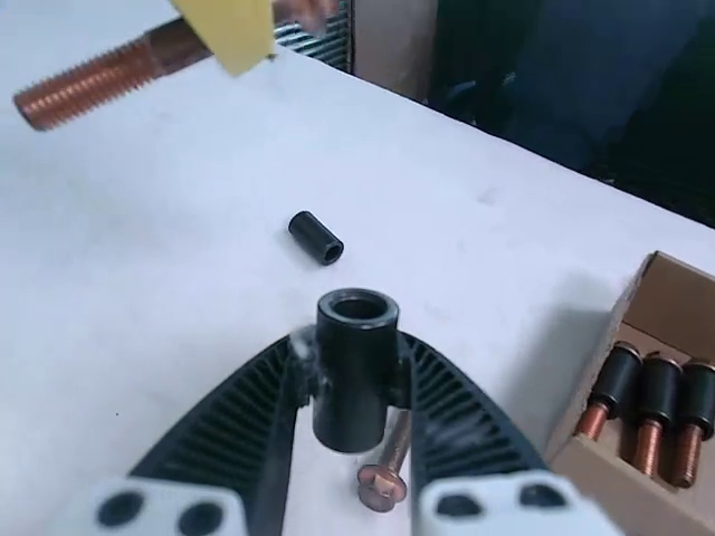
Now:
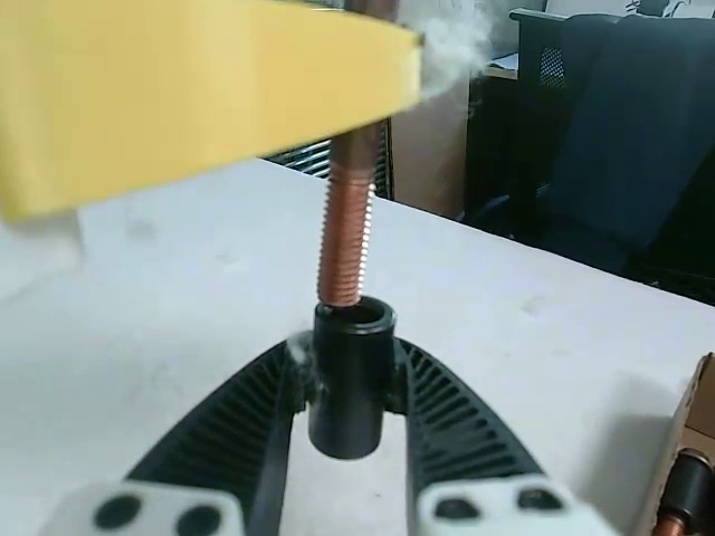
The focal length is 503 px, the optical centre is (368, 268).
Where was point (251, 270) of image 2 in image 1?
[191, 141]
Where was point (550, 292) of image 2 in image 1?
[507, 183]
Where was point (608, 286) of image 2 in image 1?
[565, 181]
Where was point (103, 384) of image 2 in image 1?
[23, 256]
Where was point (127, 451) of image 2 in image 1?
[53, 327]
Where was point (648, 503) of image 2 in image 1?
[580, 389]
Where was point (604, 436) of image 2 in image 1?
[544, 326]
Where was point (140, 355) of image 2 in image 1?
[64, 227]
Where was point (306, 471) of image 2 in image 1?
[247, 352]
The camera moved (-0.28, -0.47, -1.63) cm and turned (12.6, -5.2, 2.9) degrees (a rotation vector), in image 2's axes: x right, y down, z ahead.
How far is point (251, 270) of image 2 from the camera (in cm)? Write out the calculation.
Same point in image 1: (191, 141)
Lens distortion: small
Without the rotation = (191, 141) rotated by (-12.6, 5.2, -2.9) degrees = (242, 263)
Parallax in x = 242 − 251 = -9 px, too small to triangulate
Estimated depth ≈ 39.6 cm
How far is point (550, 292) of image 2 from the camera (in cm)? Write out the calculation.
Same point in image 1: (507, 183)
Lens distortion: small
Without the rotation = (507, 183) rotated by (-12.6, 5.2, -2.9) degrees = (553, 285)
Parallax in y = 285 − 292 = -7 px, too small to triangulate
Estimated depth ≈ 37.9 cm
